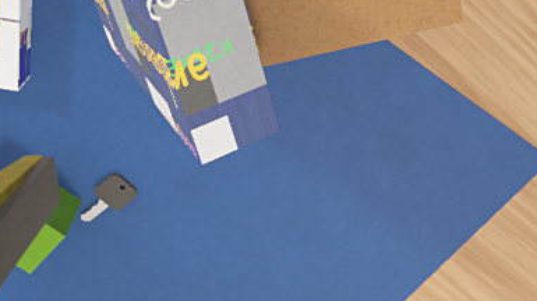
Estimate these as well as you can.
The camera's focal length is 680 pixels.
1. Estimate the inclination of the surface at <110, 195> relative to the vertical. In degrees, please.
90
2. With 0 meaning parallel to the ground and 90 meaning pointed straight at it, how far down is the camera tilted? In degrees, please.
60
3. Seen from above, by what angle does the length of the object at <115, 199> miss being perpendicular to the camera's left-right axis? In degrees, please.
46
